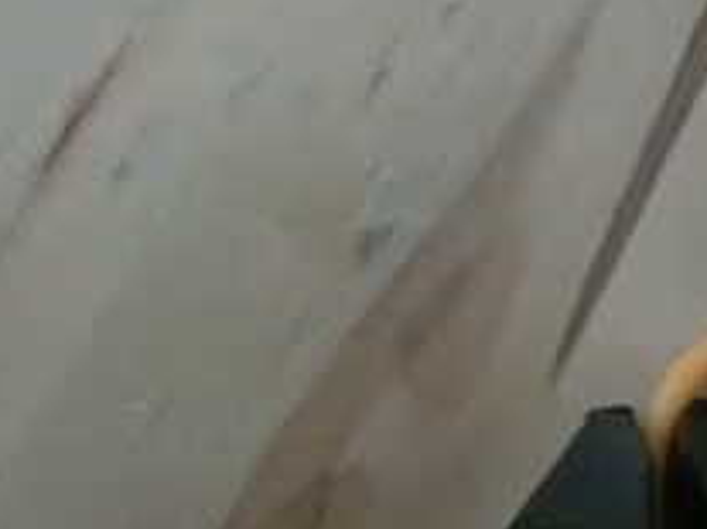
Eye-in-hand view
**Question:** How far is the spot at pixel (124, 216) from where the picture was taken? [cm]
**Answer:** 11.5cm

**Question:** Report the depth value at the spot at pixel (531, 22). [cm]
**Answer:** 11.3cm

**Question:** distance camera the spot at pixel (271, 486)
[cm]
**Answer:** 11.0cm

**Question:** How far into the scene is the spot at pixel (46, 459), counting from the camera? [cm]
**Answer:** 11.2cm

